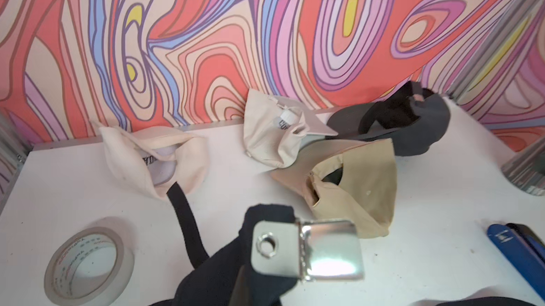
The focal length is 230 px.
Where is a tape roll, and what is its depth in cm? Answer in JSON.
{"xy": [92, 239], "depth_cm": 34.7}
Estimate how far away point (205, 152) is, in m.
0.474
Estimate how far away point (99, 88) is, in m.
0.479
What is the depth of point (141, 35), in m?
0.439
